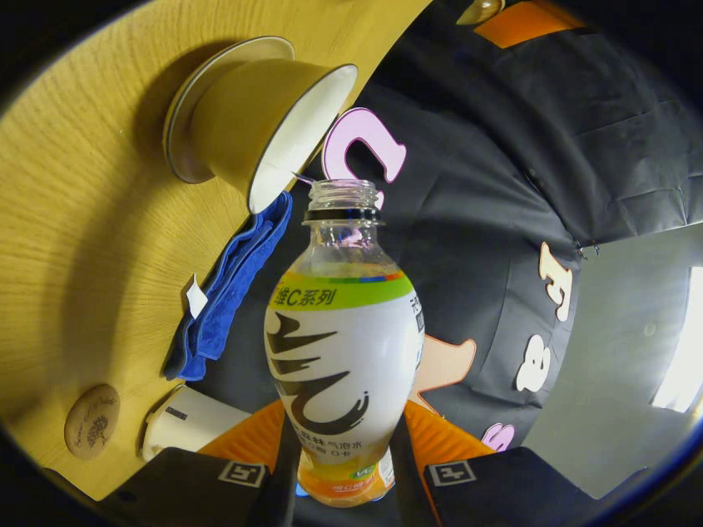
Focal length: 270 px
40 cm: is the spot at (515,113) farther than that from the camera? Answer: yes
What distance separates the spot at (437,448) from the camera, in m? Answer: 0.079
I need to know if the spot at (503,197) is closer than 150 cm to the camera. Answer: yes
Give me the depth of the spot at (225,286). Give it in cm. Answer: 36.4
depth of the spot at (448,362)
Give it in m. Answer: 0.698
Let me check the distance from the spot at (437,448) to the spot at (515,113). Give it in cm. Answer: 103.4
